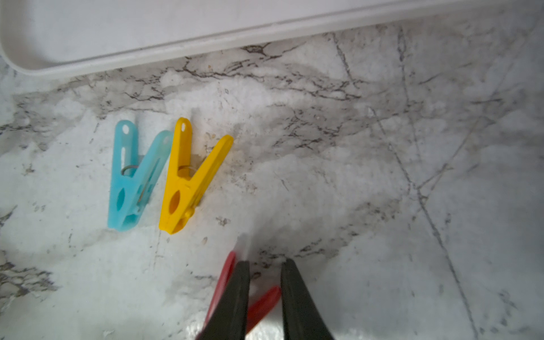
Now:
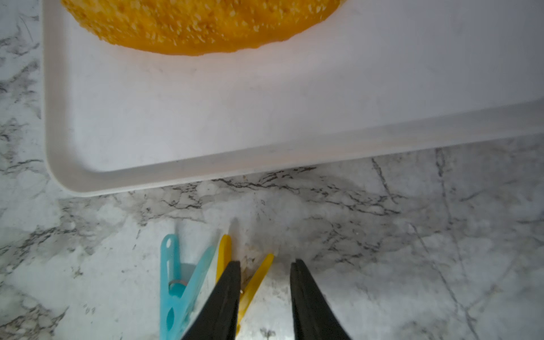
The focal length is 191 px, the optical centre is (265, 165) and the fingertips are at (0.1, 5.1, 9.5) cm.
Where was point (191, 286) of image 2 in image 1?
[145, 167]
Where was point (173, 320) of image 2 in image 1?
[124, 200]
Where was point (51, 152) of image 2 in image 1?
[7, 35]
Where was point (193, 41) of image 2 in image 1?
out of view
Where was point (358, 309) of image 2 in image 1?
[315, 193]
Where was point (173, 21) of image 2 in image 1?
out of view
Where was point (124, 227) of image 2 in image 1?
[82, 121]
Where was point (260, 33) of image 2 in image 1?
out of view
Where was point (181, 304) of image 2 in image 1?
[132, 184]
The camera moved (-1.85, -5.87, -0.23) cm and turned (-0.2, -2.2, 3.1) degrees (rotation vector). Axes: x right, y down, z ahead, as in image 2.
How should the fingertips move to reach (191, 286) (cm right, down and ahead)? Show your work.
In image 1: (145, 167)
Lens distortion: small
With the camera's turn undone = (145, 167) rotated by (0.2, 2.2, -3.1) degrees = (155, 172)
Shift in y = 172 - 286 = -114 px
Pixels from centre = 172 - 165 = 7 px
Depth = (focal length * move down - pixels from centre * move ahead) / shift = (191 * (-5.87) - 7 * (-0.23)) / (-114) = (-1121.17 - (-1.61)) / (-114) = -1119.56 / (-114) = 9.8 cm
Right of the camera ≈ -3.8 cm
Down from the camera ≈ 5.9 cm
From the fingertips = (right, down, depth) - fingertips = (-3.8, 5.9, 9.8) - (0.1, 5.1, 9.5) = (-3.9, 0.8, 0.3) cm
Between the fingers? maybe
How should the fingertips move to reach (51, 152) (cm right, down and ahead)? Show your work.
In image 1: (7, 35)
Lens distortion: small
With the camera's turn undone = (7, 35) rotated by (0.2, 2.2, -3.1) degrees = (20, 54)
Shift in y = 54 - 152 = -98 px
Pixels from centre = 54 - 165 = -111 px
Depth = (focal length * move down - pixels from centre * move ahead) / shift = (191 * (-5.87) - (-111) * (-0.23)) / (-98) = (-1121.17 - 25.53) / (-98) = -1146.7 / (-98) = 11.7 cm
Right of the camera = (x - centre x) * depth / focal length = (51 - 265) * 11.7 / 191 = -13.1 cm
Down from the camera = (y - centre y) * depth / focal length = (152 - 165) * 11.7 / 191 = -0.8 cm
From the fingertips = (right, down, depth) - fingertips = (-13.1, -0.8, 11.7) - (0.1, 5.1, 9.5) = (-13.2, -5.9, 2.2) cm
Between the fingers? no
